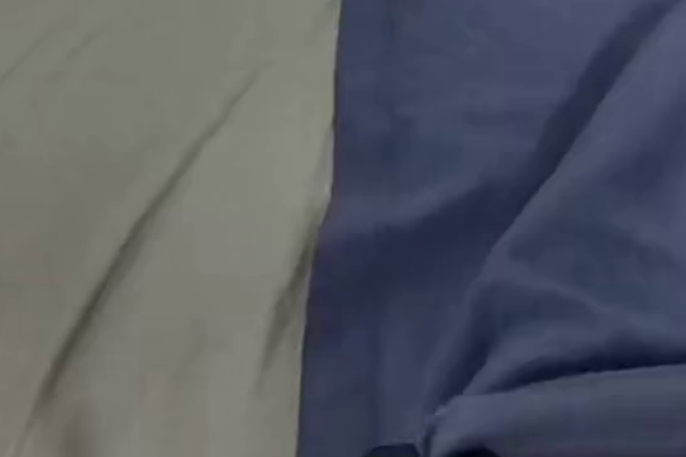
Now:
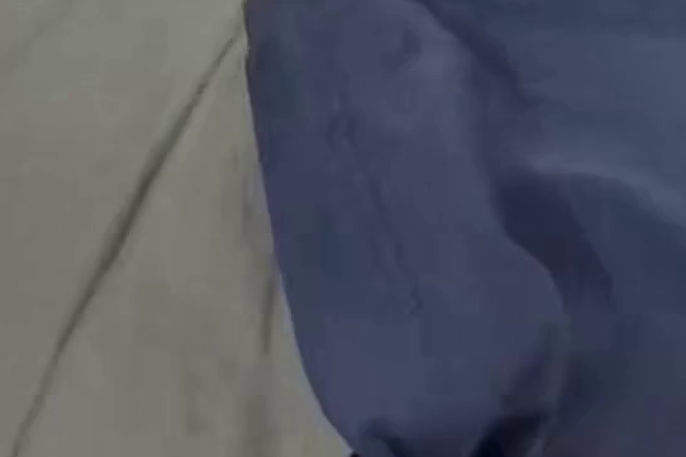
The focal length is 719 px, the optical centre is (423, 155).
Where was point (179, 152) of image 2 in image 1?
[268, 72]
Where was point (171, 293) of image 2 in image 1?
[261, 148]
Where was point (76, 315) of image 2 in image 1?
[196, 160]
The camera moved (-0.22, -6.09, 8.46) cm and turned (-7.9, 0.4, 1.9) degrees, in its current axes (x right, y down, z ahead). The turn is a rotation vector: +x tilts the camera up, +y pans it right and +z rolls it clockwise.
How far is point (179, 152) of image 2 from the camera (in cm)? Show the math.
In image 1: (268, 72)
Lens distortion: too large to triangulate
Depth by eye ~ 15.9 cm
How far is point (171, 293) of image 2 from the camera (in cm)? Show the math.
In image 1: (261, 148)
Lens distortion: too large to triangulate
Depth by eye ~ 14.3 cm
